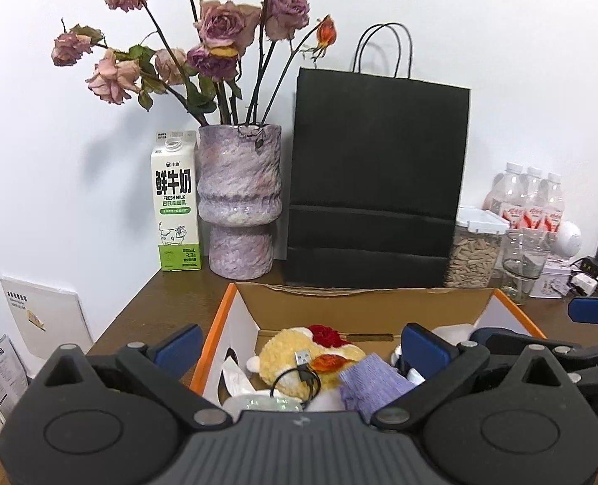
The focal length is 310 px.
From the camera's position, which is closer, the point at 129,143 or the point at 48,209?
the point at 129,143

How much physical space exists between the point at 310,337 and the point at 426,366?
173 millimetres

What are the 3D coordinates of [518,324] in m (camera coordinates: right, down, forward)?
(0.255, 0.095, 0.289)

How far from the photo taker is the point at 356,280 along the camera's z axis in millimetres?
488

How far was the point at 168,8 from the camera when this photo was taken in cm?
44.5

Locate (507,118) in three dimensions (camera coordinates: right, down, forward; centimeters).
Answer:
(41.1, -24.9, 48.0)

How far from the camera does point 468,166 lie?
526mm

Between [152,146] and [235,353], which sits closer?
[235,353]

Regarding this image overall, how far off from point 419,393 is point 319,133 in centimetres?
40.4

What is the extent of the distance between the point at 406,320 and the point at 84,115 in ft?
2.408

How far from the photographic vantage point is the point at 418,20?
43.2 centimetres

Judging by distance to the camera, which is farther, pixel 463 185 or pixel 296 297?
pixel 463 185

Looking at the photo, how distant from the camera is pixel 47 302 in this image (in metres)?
0.704

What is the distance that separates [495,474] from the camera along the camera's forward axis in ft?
0.112

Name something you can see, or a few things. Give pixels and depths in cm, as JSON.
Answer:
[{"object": "black bag", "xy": [376, 179], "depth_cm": 43.8}, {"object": "milk carton", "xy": [176, 204], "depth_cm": 48.1}, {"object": "open box", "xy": [510, 304], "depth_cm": 31.1}, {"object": "plush", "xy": [289, 358], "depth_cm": 25.4}]

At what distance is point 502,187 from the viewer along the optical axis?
0.499 metres

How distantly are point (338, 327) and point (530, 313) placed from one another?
1.146 feet

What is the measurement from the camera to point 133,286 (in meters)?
0.666
